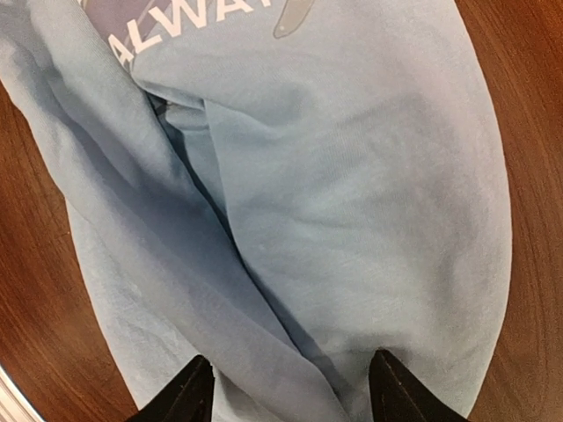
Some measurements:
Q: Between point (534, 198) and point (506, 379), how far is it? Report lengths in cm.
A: 10.4
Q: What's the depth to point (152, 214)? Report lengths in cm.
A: 8.1
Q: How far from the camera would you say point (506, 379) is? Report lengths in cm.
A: 11.9
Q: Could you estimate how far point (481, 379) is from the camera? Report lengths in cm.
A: 7.7
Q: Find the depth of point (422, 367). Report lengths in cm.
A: 8.0
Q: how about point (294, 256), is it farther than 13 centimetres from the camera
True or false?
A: False
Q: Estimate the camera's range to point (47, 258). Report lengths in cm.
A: 10.4
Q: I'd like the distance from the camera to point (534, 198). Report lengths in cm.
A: 10.8
